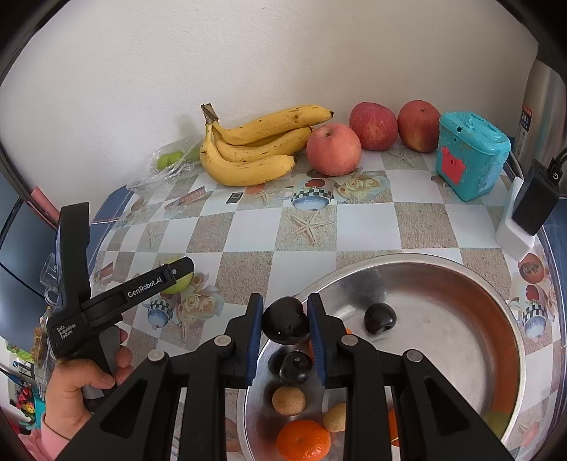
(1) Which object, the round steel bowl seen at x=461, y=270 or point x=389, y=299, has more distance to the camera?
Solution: Point x=389, y=299 sits farther back.
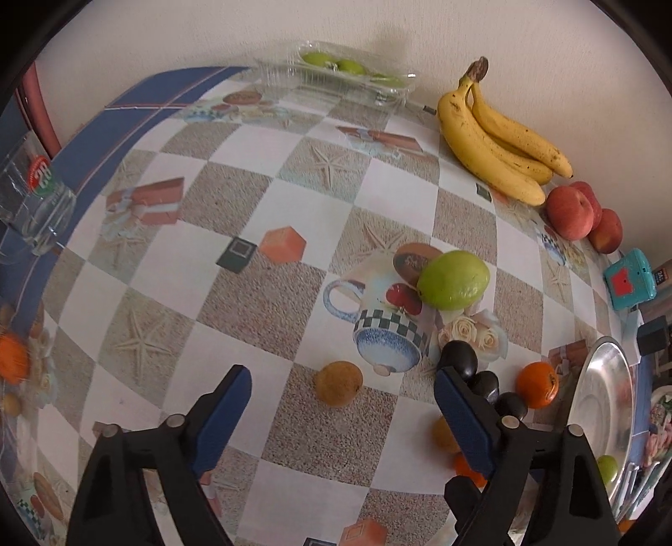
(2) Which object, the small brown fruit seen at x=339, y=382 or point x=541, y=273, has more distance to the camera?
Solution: Point x=541, y=273 sits farther back.
